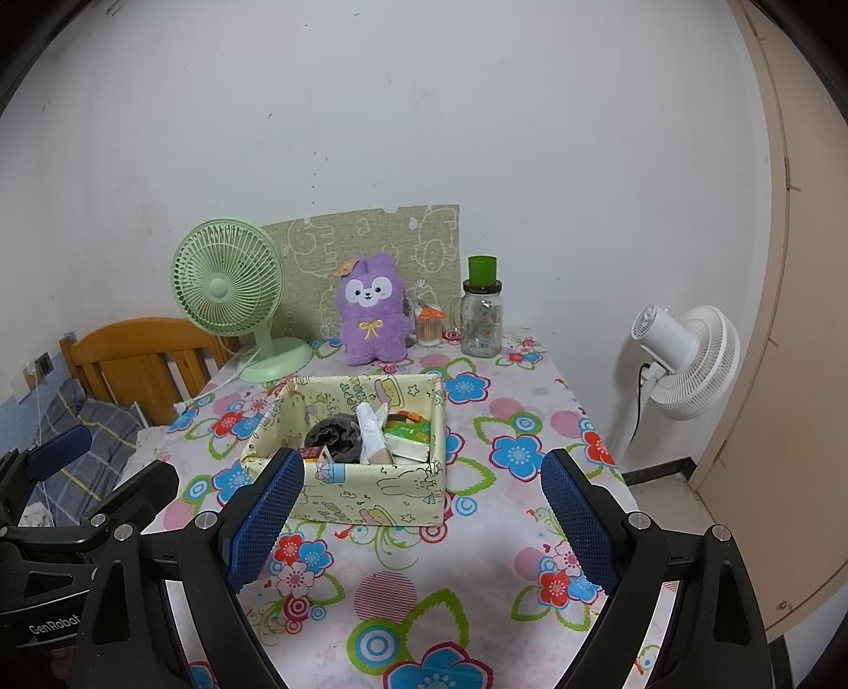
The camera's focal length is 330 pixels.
1. Cropping steadily from the left border, which object starts losing pixels first: the purple plush toy or the green desk fan?
The green desk fan
2. If the photo were rotated 180 degrees, would the purple plush toy be to the right or left of the green desk fan?
Left
